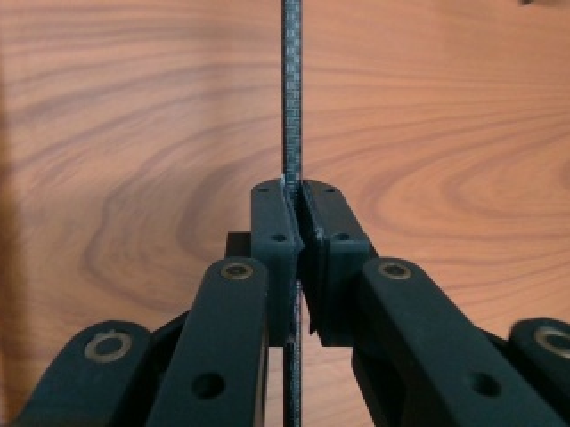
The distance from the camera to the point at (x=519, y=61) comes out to 0.216 meters.
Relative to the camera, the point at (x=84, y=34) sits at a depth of 0.118 meters.
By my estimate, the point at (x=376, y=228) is 0.160 meters from the camera.
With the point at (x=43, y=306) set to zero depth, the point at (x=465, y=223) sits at 0.078 meters.
